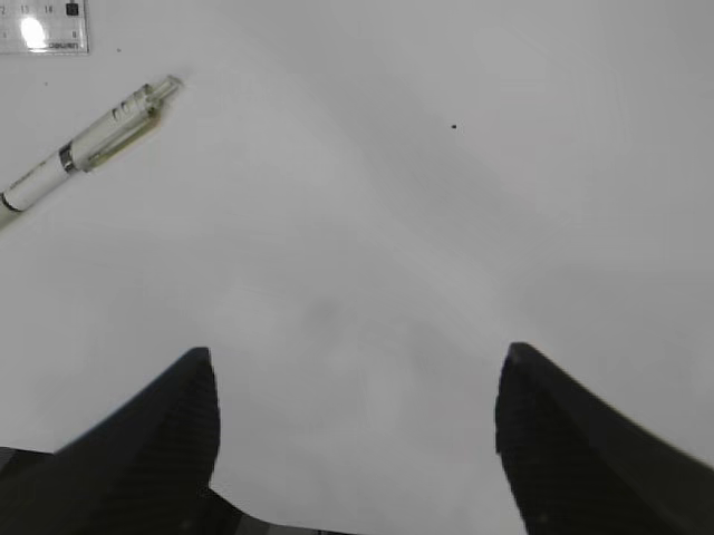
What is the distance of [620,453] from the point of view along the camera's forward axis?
0.076 metres

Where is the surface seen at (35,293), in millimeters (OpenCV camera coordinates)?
(-158, 23, 269)

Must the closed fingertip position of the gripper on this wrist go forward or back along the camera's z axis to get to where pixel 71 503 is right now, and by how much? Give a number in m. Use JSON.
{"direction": "back", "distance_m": 0.055}

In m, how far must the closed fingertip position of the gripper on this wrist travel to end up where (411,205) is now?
0.140

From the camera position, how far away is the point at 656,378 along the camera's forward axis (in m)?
0.260

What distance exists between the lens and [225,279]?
263mm

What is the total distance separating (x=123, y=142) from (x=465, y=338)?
182 millimetres

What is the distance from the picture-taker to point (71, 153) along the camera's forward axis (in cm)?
24.5

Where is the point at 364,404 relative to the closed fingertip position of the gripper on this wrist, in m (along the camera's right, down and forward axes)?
(0.004, 0.052, 0.150)

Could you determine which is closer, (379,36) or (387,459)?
(379,36)

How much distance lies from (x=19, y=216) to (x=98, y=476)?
0.232 metres

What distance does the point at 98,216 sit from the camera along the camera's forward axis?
0.260 m

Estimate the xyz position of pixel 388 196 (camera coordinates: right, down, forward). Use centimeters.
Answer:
(1.4, -2.3, 25.1)

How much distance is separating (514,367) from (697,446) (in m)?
0.220

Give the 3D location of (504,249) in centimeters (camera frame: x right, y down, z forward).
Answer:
(6.7, 0.1, 25.3)

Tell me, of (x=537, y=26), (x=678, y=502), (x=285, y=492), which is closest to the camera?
(x=678, y=502)

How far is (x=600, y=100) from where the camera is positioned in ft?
0.782

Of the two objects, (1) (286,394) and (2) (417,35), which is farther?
(1) (286,394)

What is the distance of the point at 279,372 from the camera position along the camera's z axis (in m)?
0.270

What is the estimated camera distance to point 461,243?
0.832 ft

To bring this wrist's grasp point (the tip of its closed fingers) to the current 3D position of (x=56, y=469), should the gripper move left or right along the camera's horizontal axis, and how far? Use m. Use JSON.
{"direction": "left", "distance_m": 0.040}

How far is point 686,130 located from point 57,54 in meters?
0.278

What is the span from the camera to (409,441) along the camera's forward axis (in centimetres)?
27.3

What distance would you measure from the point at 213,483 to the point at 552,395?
0.239 metres

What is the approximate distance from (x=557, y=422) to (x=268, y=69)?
7.94 inches

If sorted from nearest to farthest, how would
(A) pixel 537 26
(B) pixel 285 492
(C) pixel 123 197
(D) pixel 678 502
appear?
(D) pixel 678 502
(A) pixel 537 26
(C) pixel 123 197
(B) pixel 285 492

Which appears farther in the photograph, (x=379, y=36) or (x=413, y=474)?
(x=413, y=474)
